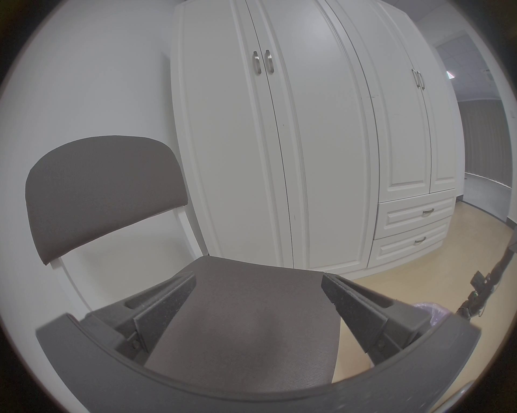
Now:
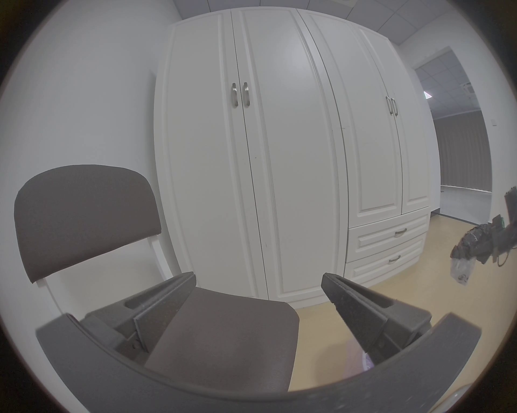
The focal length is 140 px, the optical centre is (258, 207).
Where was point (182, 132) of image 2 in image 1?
[204, 103]
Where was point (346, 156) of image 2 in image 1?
[377, 126]
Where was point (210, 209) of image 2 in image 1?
[236, 180]
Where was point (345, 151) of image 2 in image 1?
[375, 120]
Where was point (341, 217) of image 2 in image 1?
[371, 190]
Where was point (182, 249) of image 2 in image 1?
[208, 223]
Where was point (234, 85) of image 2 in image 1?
[256, 54]
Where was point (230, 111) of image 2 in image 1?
[253, 78]
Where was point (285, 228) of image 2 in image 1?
[314, 200]
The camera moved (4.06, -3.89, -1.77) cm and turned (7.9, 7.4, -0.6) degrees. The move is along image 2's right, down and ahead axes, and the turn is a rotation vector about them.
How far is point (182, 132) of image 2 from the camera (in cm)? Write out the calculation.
Same point in image 1: (204, 103)
Lens distortion: too large to triangulate
Estimated depth ~ 47.4 cm
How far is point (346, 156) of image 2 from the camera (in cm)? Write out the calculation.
Same point in image 1: (377, 126)
Lens distortion: too large to triangulate
Estimated depth ~ 50.9 cm
